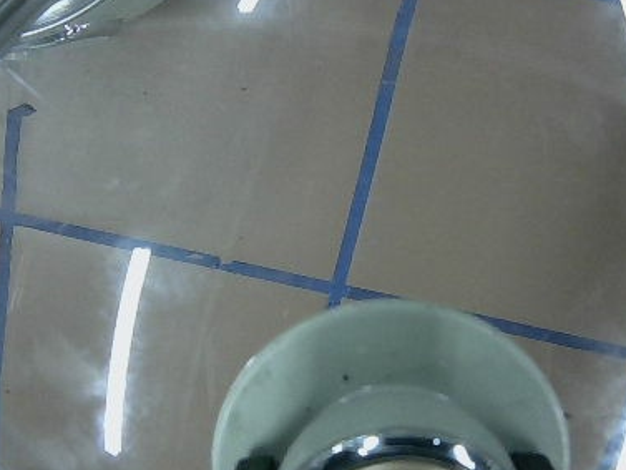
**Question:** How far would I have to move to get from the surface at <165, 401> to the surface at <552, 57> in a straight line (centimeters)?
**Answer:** 37.1 centimeters

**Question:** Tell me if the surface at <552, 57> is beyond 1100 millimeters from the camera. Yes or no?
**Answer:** no

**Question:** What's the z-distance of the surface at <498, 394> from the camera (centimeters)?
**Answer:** 13.9 centimeters

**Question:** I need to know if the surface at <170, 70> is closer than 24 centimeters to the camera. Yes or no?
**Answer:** no

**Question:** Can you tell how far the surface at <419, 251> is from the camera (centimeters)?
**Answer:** 54.0 centimeters

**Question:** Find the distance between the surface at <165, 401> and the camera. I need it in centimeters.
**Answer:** 58.7 centimeters

